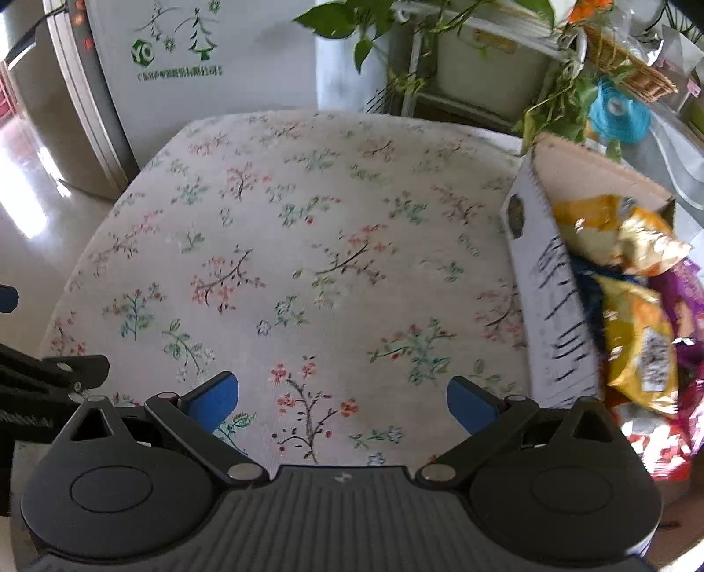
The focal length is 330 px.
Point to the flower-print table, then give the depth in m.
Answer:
(308, 247), 0.233 m

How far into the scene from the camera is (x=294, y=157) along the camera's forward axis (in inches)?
11.95

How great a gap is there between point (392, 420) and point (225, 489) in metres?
0.13

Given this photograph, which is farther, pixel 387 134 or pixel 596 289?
pixel 387 134

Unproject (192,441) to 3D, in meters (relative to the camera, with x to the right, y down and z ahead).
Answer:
(-0.034, 0.032, 0.064)

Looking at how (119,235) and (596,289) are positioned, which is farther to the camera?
(119,235)

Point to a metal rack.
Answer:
[415, 62]

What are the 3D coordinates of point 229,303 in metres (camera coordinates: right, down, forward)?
(-0.075, 0.002, 0.205)

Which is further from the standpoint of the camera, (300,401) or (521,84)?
(521,84)

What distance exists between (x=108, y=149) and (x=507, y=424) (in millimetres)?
867

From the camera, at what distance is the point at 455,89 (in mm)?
505

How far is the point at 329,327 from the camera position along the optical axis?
0.652 ft

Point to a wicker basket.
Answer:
(622, 54)

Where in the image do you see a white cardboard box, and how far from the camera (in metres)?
[550, 304], 0.166 metres

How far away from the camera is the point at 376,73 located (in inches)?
18.38

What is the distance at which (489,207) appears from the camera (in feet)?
0.89

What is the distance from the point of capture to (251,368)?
0.602 ft

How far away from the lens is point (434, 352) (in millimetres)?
192

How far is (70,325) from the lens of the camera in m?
0.19

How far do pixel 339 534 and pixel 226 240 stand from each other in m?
0.23

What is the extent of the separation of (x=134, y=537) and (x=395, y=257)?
22.1cm
